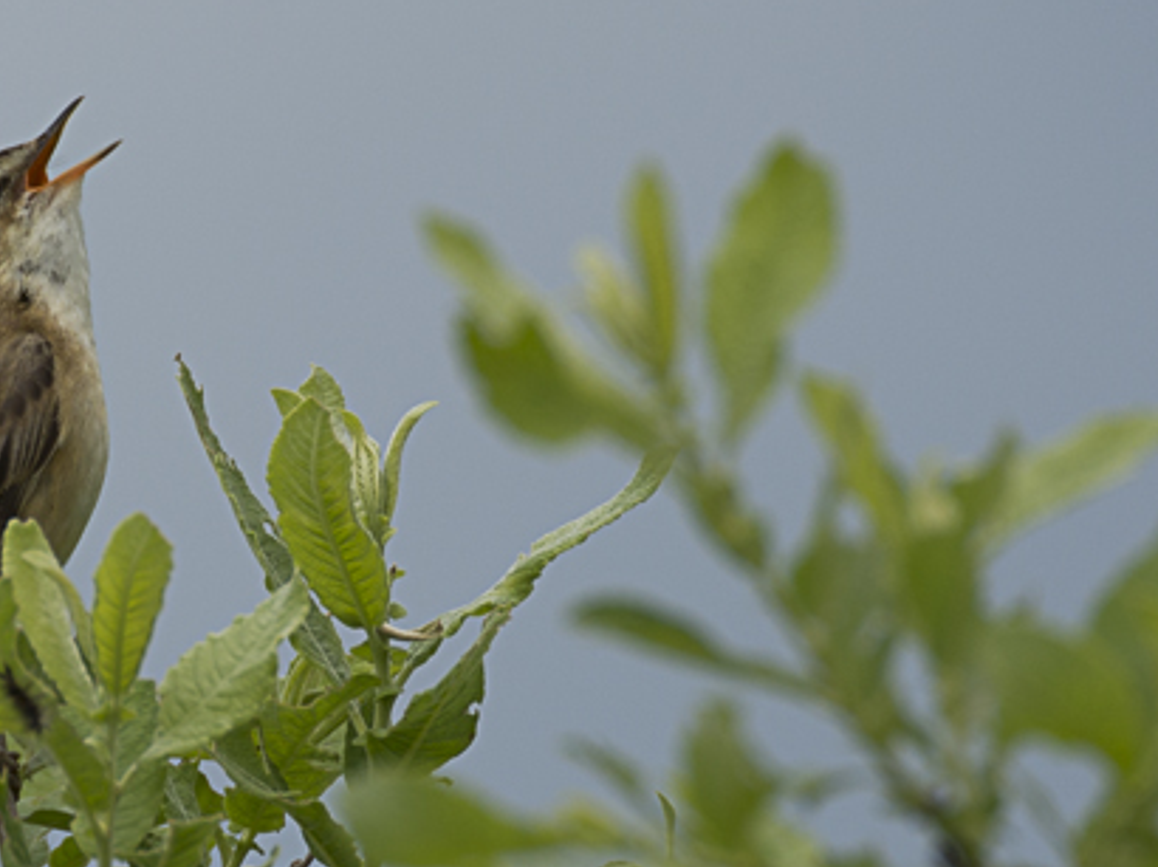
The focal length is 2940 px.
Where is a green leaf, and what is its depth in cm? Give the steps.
Pixel: (261, 532)
Endpoints: (179, 360), (343, 682)
Span in the image = √((343 − 179)² + (682 − 360)²) = 361 px
Real span ≈ 5.7 cm
Depth = focal length × real span ÷ span in the image = 2940 × 5.7 ÷ 361 = 46.4 cm
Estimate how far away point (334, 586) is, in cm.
45.7
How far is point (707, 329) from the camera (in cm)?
33.0
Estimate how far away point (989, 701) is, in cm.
32.6
